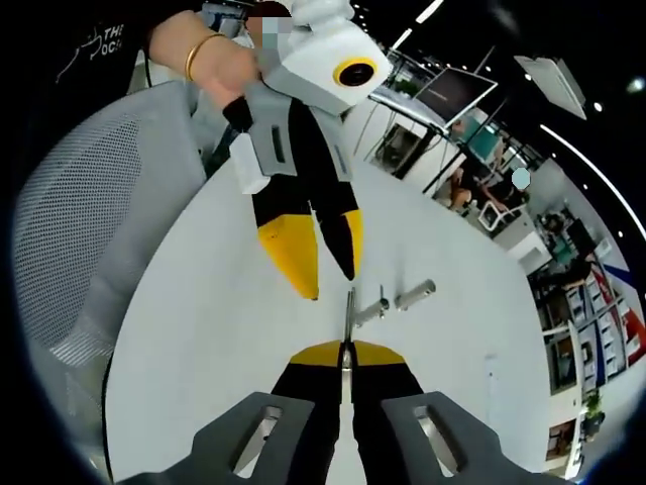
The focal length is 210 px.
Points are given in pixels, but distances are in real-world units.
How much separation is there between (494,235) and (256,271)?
3791 mm

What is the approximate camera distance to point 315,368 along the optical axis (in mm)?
78

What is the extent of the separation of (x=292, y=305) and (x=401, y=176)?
79.7 cm

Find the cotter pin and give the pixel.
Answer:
(350, 318)

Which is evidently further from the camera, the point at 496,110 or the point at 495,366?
the point at 496,110

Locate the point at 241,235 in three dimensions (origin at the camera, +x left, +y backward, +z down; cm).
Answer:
(12.2, -25.5, -1.3)

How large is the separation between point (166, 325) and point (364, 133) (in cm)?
192.1

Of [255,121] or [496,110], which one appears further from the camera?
[496,110]

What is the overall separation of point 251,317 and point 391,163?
2667 mm

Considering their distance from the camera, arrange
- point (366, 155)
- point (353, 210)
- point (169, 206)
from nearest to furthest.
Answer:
point (353, 210)
point (169, 206)
point (366, 155)

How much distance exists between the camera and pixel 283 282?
0.802 ft

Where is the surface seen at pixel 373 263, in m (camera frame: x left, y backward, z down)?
(-0.058, -0.326, 0.026)

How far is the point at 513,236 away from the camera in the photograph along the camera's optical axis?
8.088 feet

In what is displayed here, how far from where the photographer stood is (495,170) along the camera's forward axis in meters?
3.049

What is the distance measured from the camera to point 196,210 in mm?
242

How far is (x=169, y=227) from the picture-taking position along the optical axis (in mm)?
229

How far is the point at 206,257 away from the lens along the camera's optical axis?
21.7 cm

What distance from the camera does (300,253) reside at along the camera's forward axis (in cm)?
10.6
